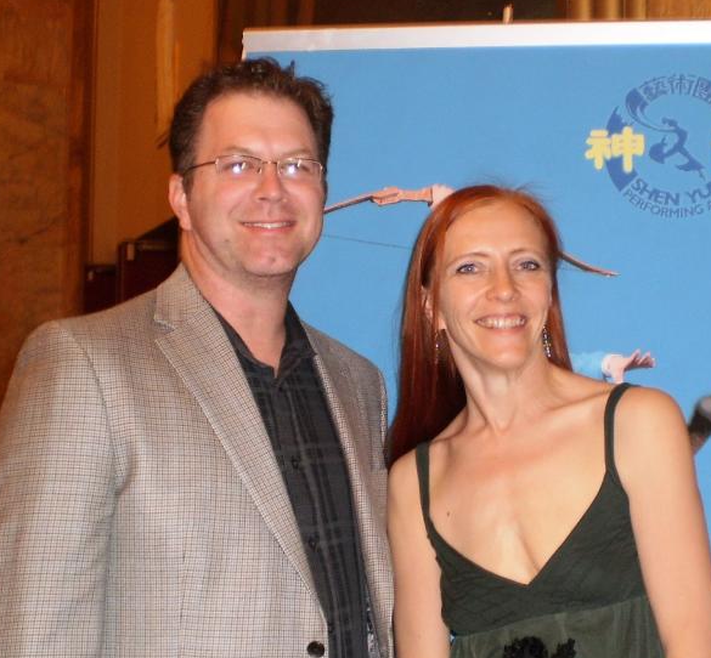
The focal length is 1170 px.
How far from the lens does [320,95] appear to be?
2.47 meters

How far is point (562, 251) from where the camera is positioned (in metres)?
2.72

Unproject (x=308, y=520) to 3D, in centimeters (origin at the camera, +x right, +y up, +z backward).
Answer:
(-9, -36, -217)

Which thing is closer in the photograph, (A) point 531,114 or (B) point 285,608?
(B) point 285,608

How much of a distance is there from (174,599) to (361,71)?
1.42 m

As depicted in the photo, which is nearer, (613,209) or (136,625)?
(136,625)

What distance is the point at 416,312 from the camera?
8.07ft

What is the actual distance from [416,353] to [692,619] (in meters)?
0.80

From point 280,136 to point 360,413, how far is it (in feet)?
1.95

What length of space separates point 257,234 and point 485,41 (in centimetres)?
90

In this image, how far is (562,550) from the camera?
2105mm

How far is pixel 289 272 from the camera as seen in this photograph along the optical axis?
89.8 inches

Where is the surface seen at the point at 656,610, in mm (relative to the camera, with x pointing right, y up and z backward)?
(537, -501, -2065)

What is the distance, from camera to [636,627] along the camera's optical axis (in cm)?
209

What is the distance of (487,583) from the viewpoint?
217cm

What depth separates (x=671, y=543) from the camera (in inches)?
80.6

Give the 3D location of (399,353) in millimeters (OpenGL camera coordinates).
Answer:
(105, -60, -2803)

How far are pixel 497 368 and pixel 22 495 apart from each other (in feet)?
3.01

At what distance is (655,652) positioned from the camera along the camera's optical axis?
6.84 feet

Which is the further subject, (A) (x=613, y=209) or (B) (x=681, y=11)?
(B) (x=681, y=11)

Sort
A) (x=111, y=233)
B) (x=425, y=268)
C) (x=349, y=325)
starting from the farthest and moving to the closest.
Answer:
1. (x=111, y=233)
2. (x=349, y=325)
3. (x=425, y=268)

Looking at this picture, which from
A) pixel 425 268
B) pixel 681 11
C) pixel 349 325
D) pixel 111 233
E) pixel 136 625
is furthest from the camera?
pixel 111 233

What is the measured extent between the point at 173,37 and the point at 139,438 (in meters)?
5.64
